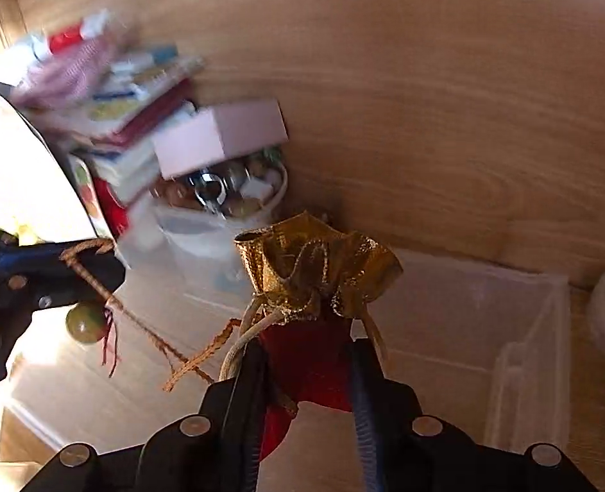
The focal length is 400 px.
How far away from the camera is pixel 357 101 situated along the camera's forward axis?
0.784 ft

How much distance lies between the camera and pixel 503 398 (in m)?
0.184

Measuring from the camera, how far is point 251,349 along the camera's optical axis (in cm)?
11.1

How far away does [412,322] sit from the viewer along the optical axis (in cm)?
23.3

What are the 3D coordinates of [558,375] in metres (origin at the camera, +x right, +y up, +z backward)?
(0.105, -0.053, -0.131)

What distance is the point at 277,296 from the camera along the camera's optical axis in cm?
11.7

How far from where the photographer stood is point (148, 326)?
262mm

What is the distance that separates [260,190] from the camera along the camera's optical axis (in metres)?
0.261

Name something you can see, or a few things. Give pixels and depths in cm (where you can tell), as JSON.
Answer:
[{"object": "cord", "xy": [158, 335]}, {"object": "bead", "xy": [86, 323], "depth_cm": 14.4}, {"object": "bin", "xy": [478, 316], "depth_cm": 21.9}]

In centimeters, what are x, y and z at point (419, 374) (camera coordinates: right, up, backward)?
(6.7, -7.3, -21.1)

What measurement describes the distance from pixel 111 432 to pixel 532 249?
30.1 cm

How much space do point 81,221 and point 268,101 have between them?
6.72 inches

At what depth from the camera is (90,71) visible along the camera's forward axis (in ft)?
0.758

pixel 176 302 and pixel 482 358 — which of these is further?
pixel 176 302

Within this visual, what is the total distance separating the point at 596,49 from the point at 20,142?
36.5 centimetres

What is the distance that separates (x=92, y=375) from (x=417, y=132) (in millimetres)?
268

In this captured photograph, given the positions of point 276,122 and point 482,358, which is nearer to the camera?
point 482,358
